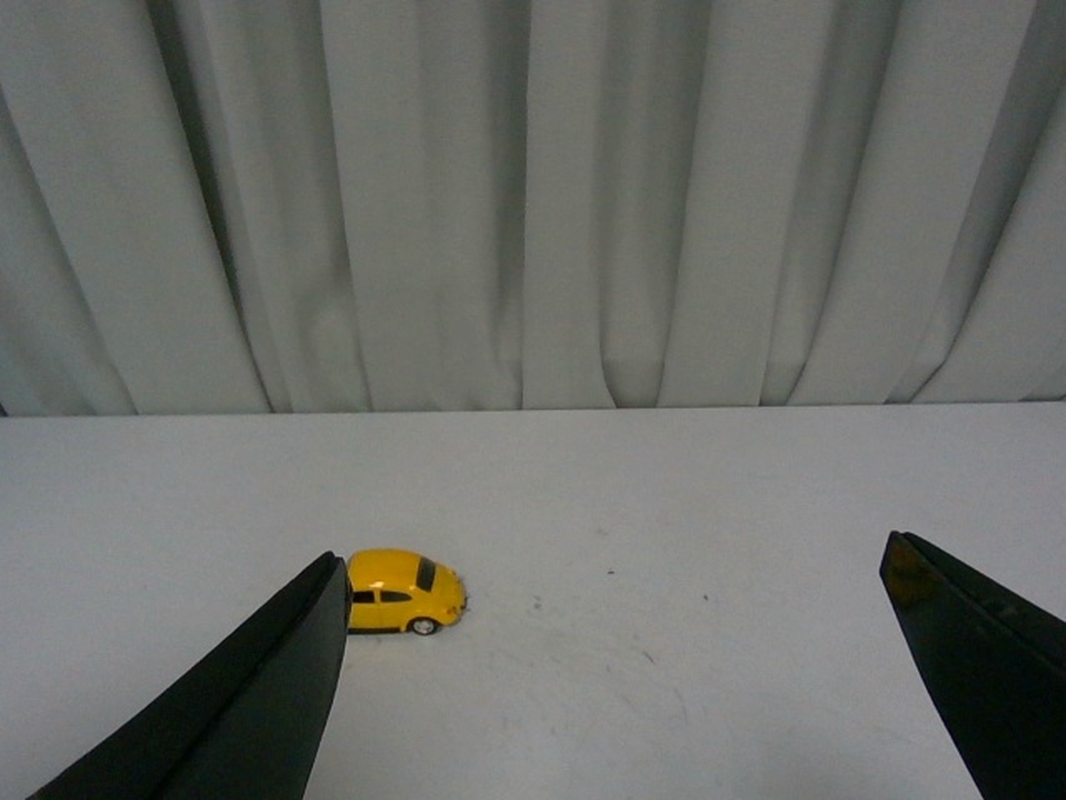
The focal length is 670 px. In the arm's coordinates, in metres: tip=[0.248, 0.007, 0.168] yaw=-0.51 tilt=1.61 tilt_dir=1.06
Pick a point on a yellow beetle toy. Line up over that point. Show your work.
Yellow beetle toy: at (403, 594)
Spot straight below the gripper: below the image
Gap right in the image ≈ -0.084 m
Gap up in the image ≈ 0.197 m
Image right, in the arm's axes = (cos(yaw), sin(yaw)) = (cos(-0.51), sin(-0.51)) = (0.873, -0.488)
Image up, in the arm's axes = (-sin(yaw), cos(yaw)) = (0.488, 0.873)
Move = gap right * image right + gap up * image up = -0.084 * (0.873, -0.488) + 0.197 * (0.488, 0.873) = (0.023, 0.213) m
New position = tip + move = (0.248, 0.007) + (0.023, 0.213) = (0.271, 0.220) m
Distance to move = sqrt(0.023^2 + 0.213^2) = 0.214 m
Lined up before moving (within 0.02 m)? 0.214 >= 0.02, so no
